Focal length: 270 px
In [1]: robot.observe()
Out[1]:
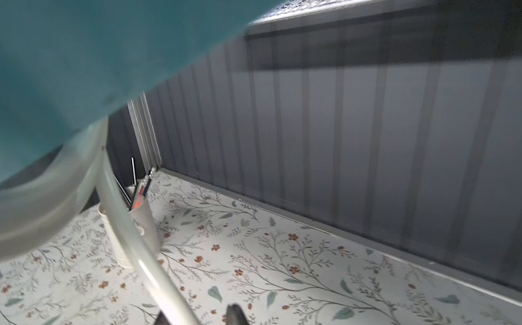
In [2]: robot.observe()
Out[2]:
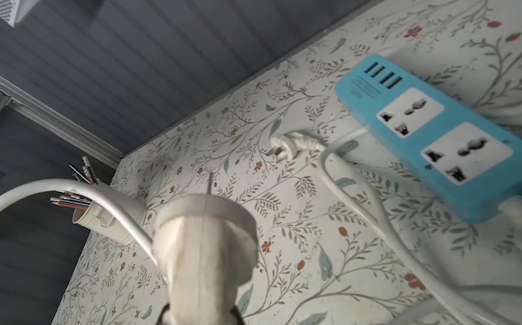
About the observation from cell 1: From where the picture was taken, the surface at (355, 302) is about 39.7 cm away.
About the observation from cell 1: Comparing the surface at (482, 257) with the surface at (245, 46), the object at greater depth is the surface at (245, 46).
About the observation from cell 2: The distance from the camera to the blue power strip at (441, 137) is 22.4 cm.
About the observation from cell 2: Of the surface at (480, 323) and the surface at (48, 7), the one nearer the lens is the surface at (480, 323).
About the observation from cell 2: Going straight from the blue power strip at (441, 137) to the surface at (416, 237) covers 7.2 cm.
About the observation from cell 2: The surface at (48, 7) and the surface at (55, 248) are 58.7 cm apart.
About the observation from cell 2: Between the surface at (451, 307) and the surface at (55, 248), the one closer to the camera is the surface at (451, 307).
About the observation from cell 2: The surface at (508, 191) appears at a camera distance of 19.6 cm.
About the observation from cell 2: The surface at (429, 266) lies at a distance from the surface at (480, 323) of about 3.9 cm.
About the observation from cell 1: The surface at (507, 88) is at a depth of 36.4 cm.
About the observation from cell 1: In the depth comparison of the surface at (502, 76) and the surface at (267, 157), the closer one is the surface at (502, 76).
